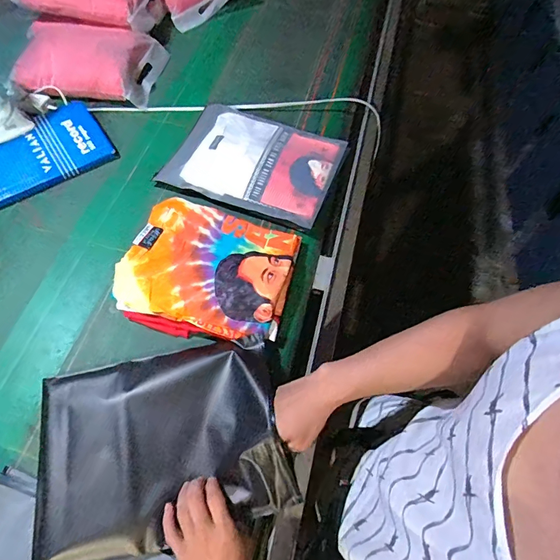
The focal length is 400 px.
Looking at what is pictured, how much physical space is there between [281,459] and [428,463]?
0.176 m

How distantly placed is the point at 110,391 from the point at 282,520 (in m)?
0.302

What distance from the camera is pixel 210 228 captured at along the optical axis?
2.319 ft

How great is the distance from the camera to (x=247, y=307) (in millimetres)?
641

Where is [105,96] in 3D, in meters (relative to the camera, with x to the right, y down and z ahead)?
(-0.399, -0.421, 0.875)

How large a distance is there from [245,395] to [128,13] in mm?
955

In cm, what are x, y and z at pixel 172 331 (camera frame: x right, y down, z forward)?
(-17.7, 8.5, 64.7)

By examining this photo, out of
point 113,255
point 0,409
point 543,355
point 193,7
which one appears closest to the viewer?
point 543,355

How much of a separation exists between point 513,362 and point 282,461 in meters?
0.303

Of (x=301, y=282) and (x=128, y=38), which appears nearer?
(x=301, y=282)

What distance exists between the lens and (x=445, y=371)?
1.612 ft

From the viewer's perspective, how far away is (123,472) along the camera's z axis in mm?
529

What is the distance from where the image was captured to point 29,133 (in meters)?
0.802

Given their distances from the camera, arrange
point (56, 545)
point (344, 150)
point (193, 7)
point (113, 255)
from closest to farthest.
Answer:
1. point (56, 545)
2. point (113, 255)
3. point (344, 150)
4. point (193, 7)

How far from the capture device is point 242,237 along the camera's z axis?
2.331ft

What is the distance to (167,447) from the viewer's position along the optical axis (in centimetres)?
54.8

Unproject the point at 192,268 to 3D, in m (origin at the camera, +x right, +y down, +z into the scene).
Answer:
(-0.148, -0.020, 0.657)

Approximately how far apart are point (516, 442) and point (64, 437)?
0.545m

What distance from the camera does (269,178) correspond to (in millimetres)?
787

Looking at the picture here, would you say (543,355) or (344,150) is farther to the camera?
(344,150)

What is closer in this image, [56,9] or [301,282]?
[301,282]

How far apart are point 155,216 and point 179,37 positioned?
65.4cm

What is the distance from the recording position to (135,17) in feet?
3.039
